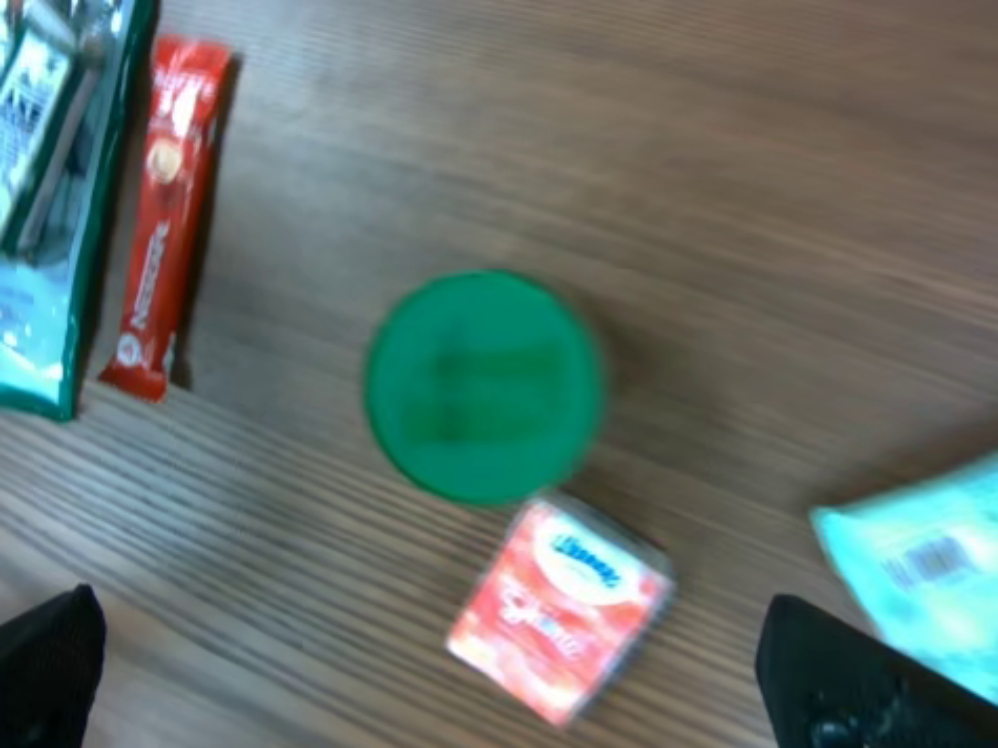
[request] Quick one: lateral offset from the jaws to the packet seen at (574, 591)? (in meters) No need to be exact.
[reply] 0.05 m to the right
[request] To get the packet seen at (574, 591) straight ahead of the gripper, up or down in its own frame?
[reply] down
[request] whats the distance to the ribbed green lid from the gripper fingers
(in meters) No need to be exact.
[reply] 0.10 m
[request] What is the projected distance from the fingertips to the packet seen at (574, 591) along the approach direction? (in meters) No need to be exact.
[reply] 0.12 m
